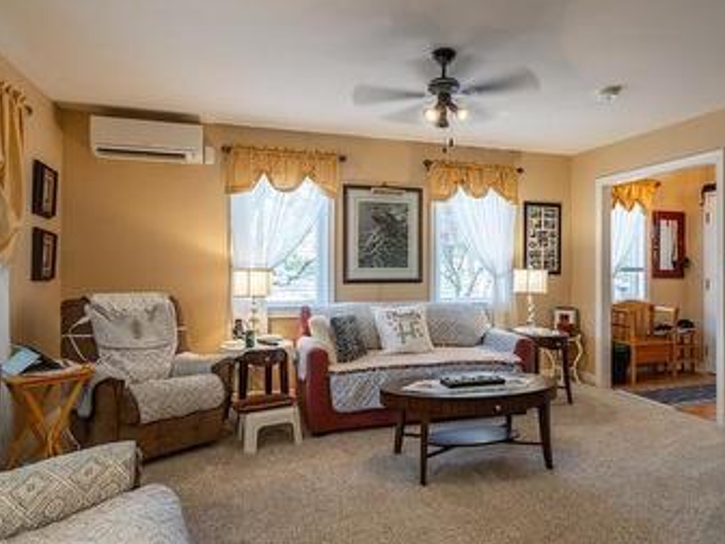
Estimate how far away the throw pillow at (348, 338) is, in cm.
407.8
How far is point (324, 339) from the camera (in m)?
4.03
